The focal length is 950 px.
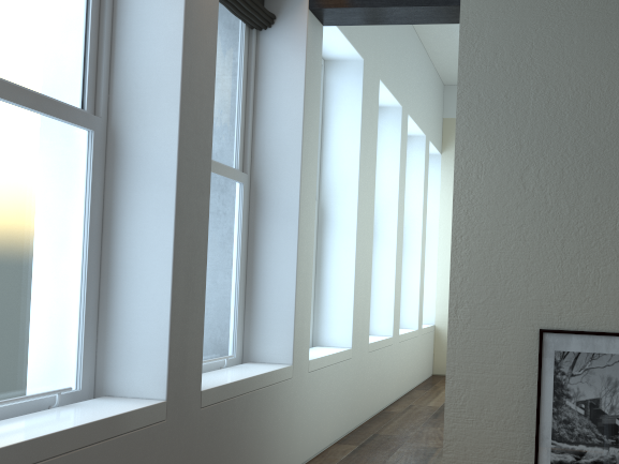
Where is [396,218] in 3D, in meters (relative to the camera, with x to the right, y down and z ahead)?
(0.88, -0.14, 9.57)

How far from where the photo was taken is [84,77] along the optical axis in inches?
157

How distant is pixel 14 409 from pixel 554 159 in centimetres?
320

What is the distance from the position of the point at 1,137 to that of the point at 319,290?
4537mm

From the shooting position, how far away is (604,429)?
197 inches

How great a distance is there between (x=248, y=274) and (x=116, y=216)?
198cm

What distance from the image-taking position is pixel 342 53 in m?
7.49

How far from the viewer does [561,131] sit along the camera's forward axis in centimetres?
526

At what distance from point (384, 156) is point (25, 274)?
6.45 meters

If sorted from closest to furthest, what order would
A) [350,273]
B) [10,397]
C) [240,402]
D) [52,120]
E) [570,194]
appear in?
[10,397], [52,120], [240,402], [570,194], [350,273]

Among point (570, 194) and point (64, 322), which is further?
point (570, 194)

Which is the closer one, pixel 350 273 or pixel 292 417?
pixel 292 417

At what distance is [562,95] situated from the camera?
207 inches

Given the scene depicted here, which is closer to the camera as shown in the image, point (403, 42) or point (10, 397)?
point (10, 397)

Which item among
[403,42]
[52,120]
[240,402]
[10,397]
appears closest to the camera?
[10,397]

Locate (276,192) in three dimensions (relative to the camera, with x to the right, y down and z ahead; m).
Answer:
(-0.21, -0.25, 5.95)

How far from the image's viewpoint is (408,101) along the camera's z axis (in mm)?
9962

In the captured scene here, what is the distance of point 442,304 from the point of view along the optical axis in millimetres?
12789

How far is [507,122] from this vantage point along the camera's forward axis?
17.5 feet

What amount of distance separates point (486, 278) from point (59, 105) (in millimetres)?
2635

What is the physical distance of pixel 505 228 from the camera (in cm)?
530

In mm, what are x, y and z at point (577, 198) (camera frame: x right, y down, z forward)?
(1482, -184, 5212)

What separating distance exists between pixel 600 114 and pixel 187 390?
2734 mm
